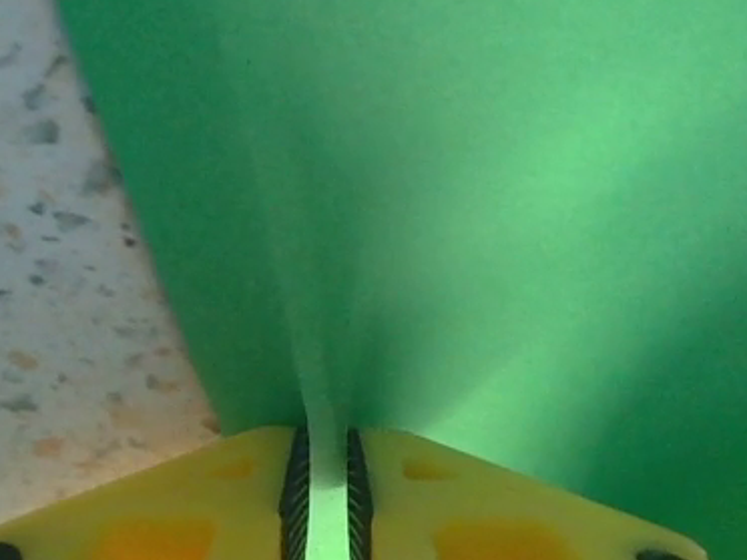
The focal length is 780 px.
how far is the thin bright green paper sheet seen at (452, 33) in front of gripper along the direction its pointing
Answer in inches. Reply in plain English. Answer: The remaining forward travel before the fingers are even with the thin bright green paper sheet seen at (452, 33) is 0.3 in.
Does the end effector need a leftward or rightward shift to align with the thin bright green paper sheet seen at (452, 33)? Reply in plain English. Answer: Relative to my fingers, the thin bright green paper sheet seen at (452, 33) is on my right.
